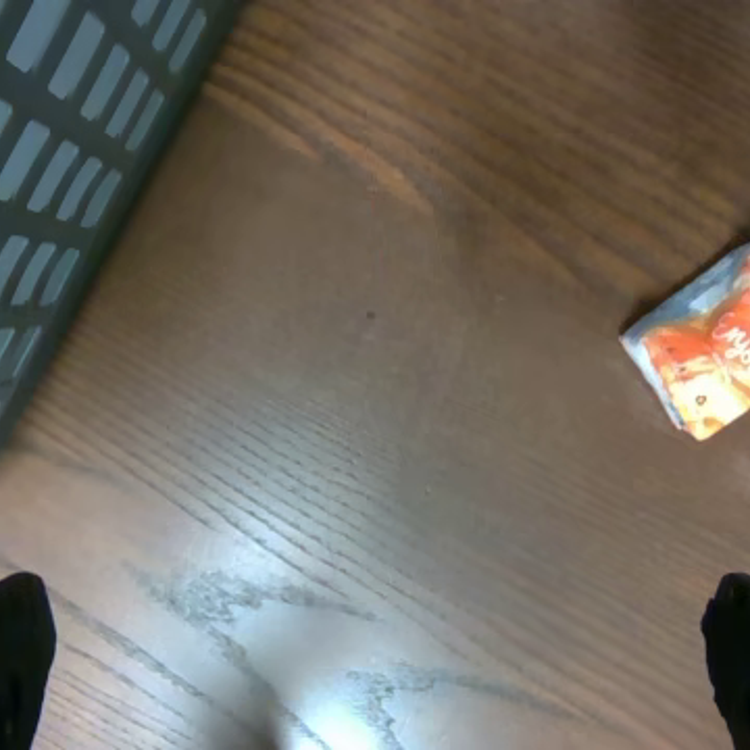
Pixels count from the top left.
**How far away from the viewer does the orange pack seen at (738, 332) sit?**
It's roughly 10.8 inches from the lens.

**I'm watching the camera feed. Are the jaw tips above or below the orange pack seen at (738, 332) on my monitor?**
In the picture, the jaw tips are below the orange pack seen at (738, 332).

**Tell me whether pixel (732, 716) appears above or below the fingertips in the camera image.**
Pixel (732, 716) appears below the fingertips in the camera image.

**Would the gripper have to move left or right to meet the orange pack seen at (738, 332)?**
The orange pack seen at (738, 332)? right.

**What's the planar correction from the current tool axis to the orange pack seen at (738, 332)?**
Shift 5.9 inches to the right and 1.3 inches down.

